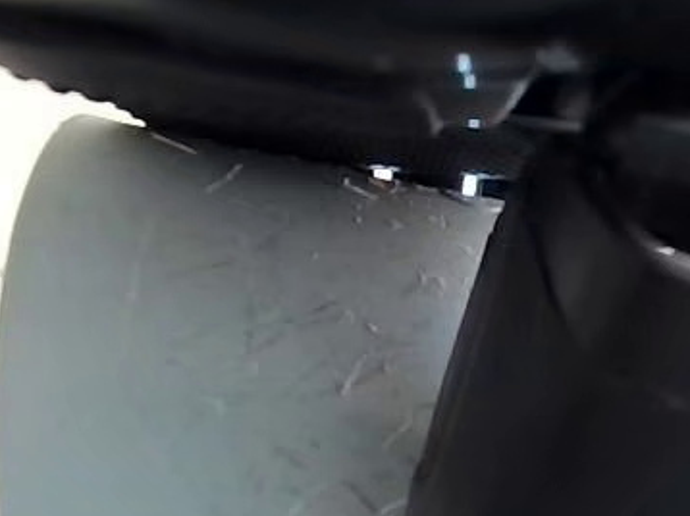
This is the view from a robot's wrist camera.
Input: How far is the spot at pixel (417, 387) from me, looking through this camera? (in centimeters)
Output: 9
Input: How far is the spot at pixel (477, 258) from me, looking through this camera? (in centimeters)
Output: 9
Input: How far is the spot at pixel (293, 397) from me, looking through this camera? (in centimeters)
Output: 9
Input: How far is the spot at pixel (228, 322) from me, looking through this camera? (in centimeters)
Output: 9
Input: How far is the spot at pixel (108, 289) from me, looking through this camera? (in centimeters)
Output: 9
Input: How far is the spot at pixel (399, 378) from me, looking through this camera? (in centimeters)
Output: 9
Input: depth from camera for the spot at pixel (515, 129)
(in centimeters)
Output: 6
